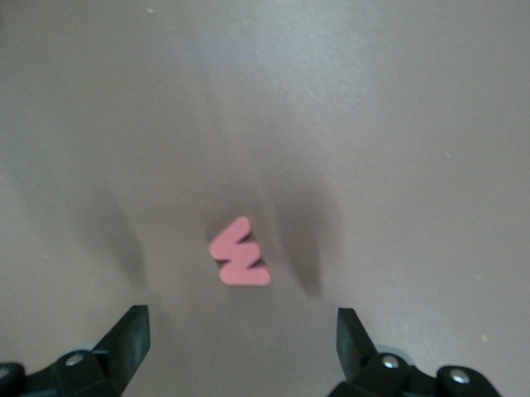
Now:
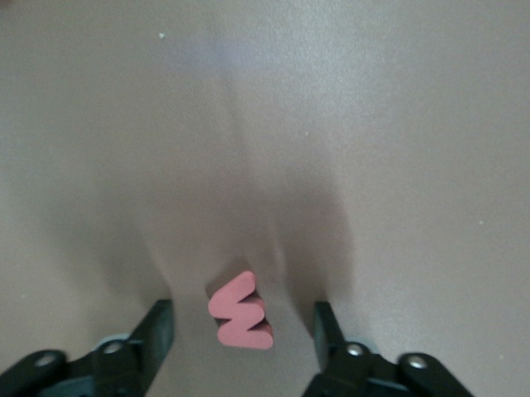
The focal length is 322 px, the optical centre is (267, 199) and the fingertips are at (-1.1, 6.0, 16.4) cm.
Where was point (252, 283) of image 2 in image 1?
[247, 226]
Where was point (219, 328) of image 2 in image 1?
[221, 269]
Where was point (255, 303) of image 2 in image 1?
[252, 244]
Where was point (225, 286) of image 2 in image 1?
[223, 231]
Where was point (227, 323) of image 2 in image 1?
[228, 264]
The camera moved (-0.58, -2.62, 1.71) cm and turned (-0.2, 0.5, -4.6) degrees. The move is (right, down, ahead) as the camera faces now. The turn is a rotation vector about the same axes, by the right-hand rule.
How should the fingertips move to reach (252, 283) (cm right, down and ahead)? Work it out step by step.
Same point in image 1: (247, 226)
Lens distortion: small
Corrected for the turn = (247, 226) rotated by (0.2, -0.5, 4.6) degrees = (242, 223)
Parallax in y = 223 − 283 = -60 px
Pixels from centre = 223 − 199 = 24 px
Depth = (focal length × move down − pixels from centre × move ahead) / parallax = (322 × (-2.62) − 24 × 1.71) / (-60) = (-843.64 − 41.04) / (-60) = -884.68 / (-60) = 14.7 cm
Right of the camera = (x − centre x) × depth / focal length = (252 − 267) × 14.7 / 322 = -0.7 cm
Down from the camera = (y − centre y) × depth / focal length = (283 − 199) × 14.7 / 322 = 3.8 cm
From the fingertips = (right, down, depth) − fingertips = (-0.7, 3.8, 14.7) − (-1.1, 6.0, 16.4) = (0.4, -2.2, -1.7) cm
Between the fingers? no
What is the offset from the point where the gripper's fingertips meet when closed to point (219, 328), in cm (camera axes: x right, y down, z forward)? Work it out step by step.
Same point in image 1: (221, 269)
Lens distortion: small
Corrected for the turn = (221, 269) rotated by (0.2, -0.5, 4.6) degrees = (213, 264)
Parallax in y = 264 − 328 = -64 px
Pixels from centre = 264 − 199 = 65 px
Depth = (focal length × move down − pixels from centre × move ahead) / parallax = (322 × (-2.62) − 65 × 1.71) / (-64) = (-843.64 − 111.15) / (-64) = -954.79 / (-64) = 14.9 cm
Right of the camera = (x − centre x) × depth / focal length = (219 − 267) × 14.9 / 322 = -2.2 cm
Down from the camera = (y − centre y) × depth / focal length = (328 − 199) × 14.9 / 322 = 6.0 cm
From the fingertips = (right, down, depth) − fingertips = (-2.2, 6.0, 14.9) − (-1.1, 6.0, 16.4) = (-1.1, 0.0, -1.5) cm
Between the fingers? yes
